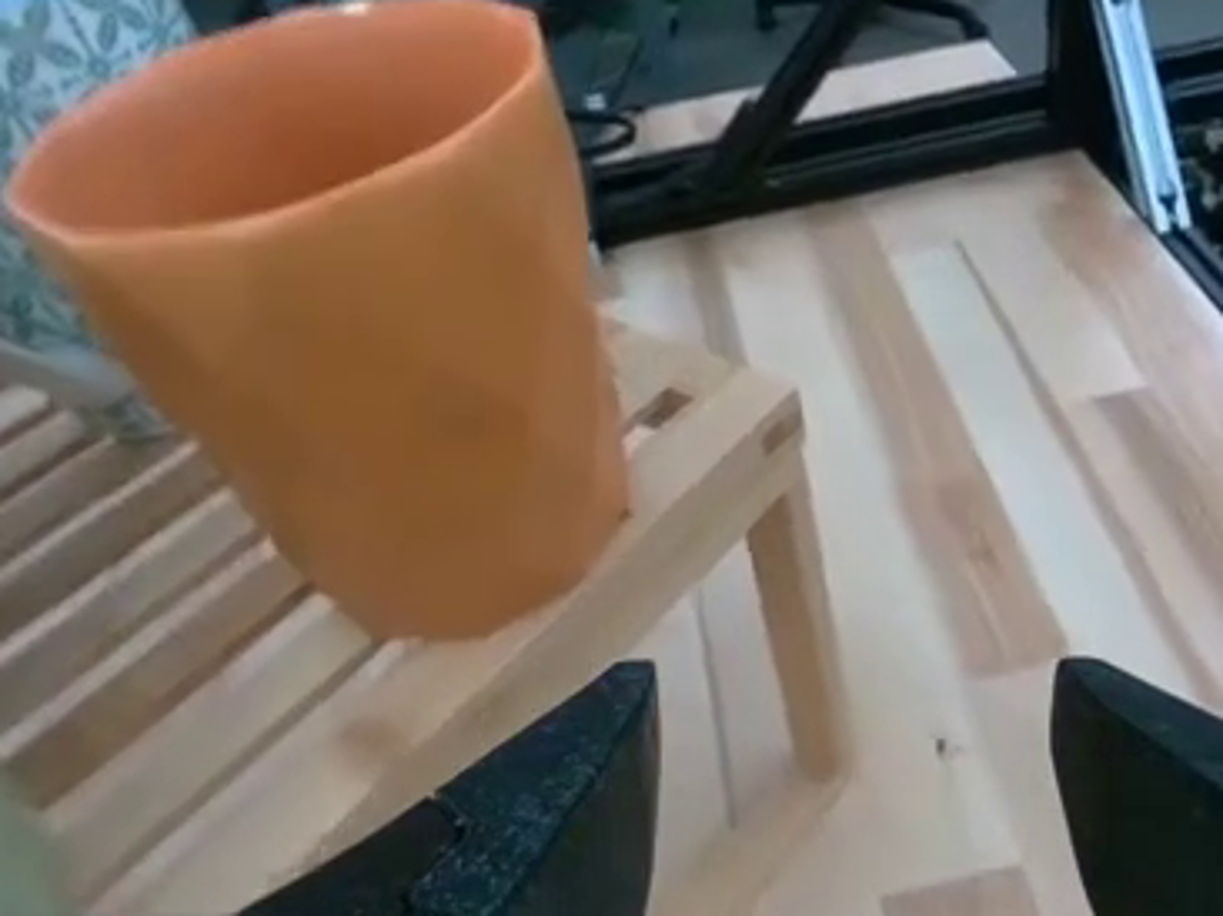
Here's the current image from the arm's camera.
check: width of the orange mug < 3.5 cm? No.
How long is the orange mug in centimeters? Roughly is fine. Approximately 12 cm.
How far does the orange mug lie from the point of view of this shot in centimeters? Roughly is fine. Approximately 15 cm.
